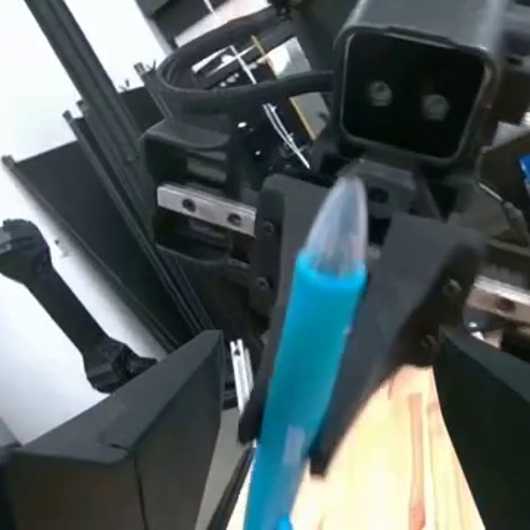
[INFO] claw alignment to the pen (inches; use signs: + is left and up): (0.2, 0.3)
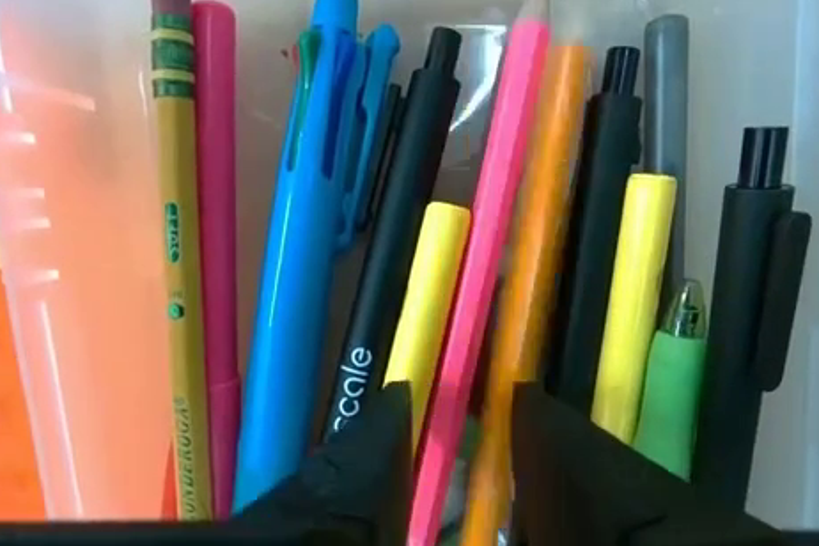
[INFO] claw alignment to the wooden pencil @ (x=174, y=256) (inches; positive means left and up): (2.2, 1.1)
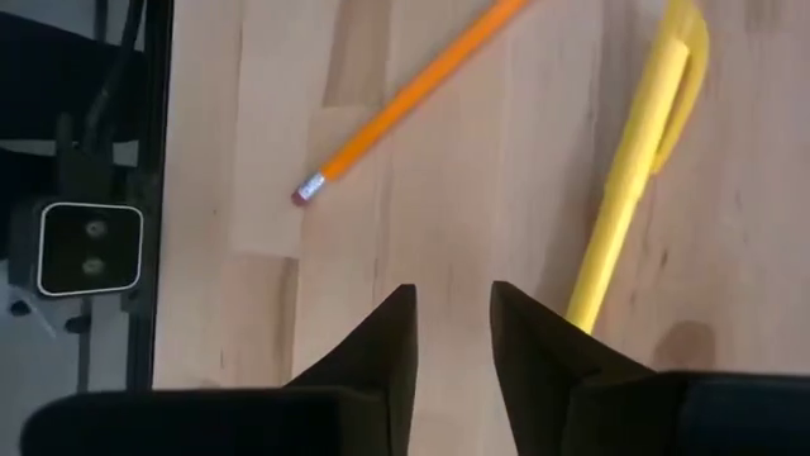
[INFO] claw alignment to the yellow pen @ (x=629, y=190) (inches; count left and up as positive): (-2.3, 0.8)
